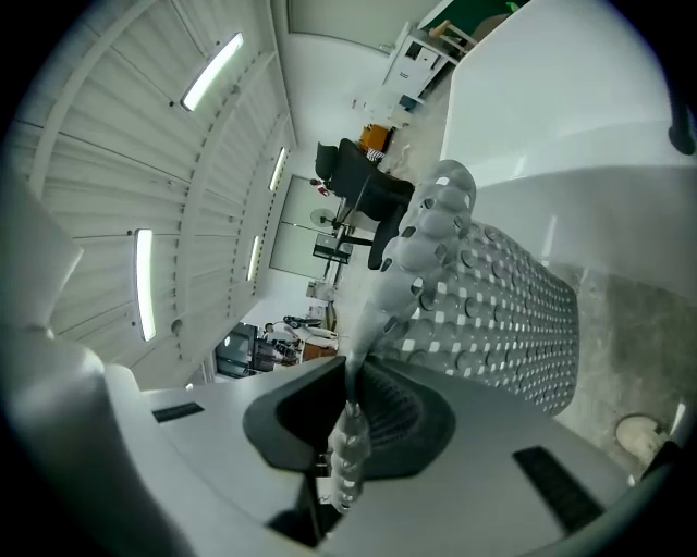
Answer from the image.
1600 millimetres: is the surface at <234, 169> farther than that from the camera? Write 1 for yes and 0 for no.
1
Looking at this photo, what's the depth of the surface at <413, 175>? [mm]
1940 millimetres.
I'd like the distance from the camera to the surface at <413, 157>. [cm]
202.2 centimetres.
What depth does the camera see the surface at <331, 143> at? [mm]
4160 millimetres.
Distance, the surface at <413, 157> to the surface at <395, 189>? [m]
1.808 metres.
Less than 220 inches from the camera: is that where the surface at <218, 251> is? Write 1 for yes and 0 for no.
1
